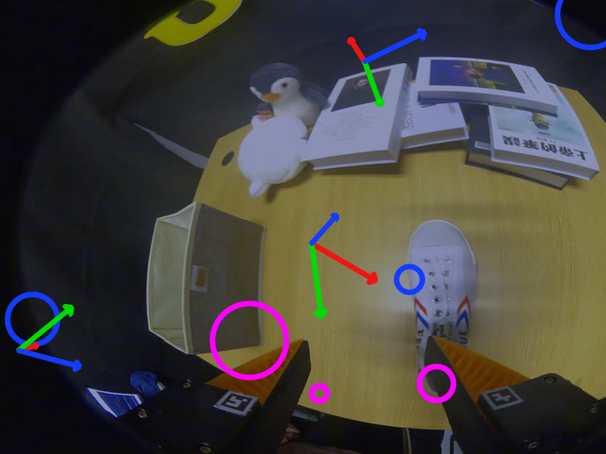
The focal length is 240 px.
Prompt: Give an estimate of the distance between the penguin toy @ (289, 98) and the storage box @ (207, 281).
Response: Approx. 0.405 m

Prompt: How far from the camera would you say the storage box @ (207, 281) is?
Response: Approx. 0.351 m

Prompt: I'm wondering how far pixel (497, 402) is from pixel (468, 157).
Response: Approx. 0.345 m

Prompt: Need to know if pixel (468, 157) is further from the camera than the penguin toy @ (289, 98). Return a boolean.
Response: False

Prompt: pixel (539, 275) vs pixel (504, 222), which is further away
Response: Pixel (504, 222)

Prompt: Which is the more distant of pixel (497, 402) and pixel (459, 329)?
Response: Pixel (459, 329)

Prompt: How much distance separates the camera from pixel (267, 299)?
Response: Approx. 0.447 m

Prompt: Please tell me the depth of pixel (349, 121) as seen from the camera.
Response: Approx. 0.364 m

